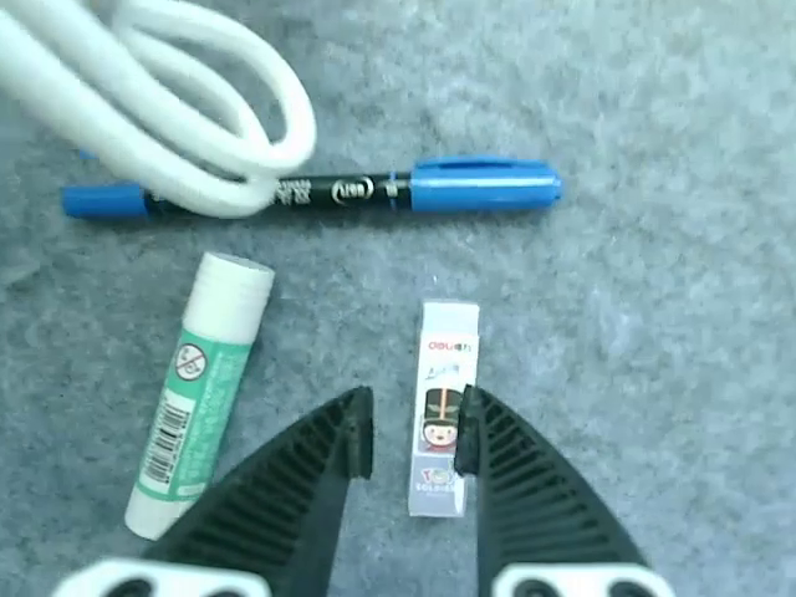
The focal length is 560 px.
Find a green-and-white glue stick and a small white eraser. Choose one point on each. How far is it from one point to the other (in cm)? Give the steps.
Green-and-white glue stick: pixel (200, 392), depth ≈ 15.1 cm
Small white eraser: pixel (442, 374), depth ≈ 15.0 cm
Offset in the image plane ≈ 6.5 cm
Depth offset = 15.1 − 15.0 = 0.1 cm
Straight-line distance = √(offset in the image plane² + depth offset²) = √(6.5² + 0.1²) = 6.5 cm
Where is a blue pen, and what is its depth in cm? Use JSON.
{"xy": [362, 192], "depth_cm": 15.3}
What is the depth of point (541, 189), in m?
0.15
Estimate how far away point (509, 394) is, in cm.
16.5
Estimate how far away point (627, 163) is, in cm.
16.1
